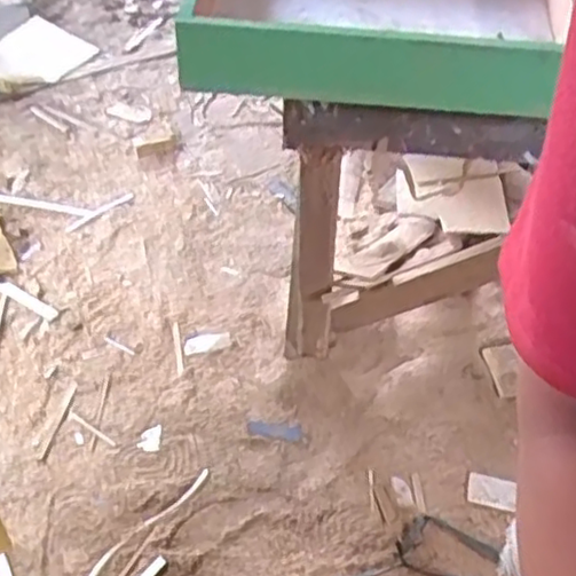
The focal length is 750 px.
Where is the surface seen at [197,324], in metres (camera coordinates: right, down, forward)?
(-0.208, 0.087, 1.733)

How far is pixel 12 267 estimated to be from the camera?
186.1cm

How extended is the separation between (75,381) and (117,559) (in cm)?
42.6

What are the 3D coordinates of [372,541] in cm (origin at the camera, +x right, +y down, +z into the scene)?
(16.3, 48.8, 139.5)

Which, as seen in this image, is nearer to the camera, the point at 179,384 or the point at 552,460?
the point at 552,460

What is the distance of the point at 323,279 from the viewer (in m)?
1.448

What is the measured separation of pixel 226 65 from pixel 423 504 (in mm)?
902

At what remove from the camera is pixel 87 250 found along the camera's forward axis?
189.2 centimetres

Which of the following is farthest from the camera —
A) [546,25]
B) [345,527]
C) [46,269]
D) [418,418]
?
[46,269]

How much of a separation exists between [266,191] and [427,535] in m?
1.055

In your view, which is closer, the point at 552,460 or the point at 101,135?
the point at 552,460

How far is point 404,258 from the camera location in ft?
5.274

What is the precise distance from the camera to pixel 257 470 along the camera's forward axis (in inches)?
58.76

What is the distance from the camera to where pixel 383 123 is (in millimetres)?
1144

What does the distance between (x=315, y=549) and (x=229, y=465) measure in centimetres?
24.7

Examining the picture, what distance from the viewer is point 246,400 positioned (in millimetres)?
1577

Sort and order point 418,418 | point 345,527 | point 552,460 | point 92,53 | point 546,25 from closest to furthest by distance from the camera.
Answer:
point 552,460 < point 546,25 < point 345,527 < point 418,418 < point 92,53

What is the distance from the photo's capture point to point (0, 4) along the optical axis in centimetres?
266.5

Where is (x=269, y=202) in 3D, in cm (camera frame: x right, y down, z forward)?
(-4.8, -22.4, 204.6)

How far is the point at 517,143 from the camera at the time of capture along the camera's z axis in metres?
1.151

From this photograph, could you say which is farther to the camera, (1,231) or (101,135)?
(101,135)

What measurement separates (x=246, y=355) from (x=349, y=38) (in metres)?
0.818

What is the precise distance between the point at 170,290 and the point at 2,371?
421 millimetres
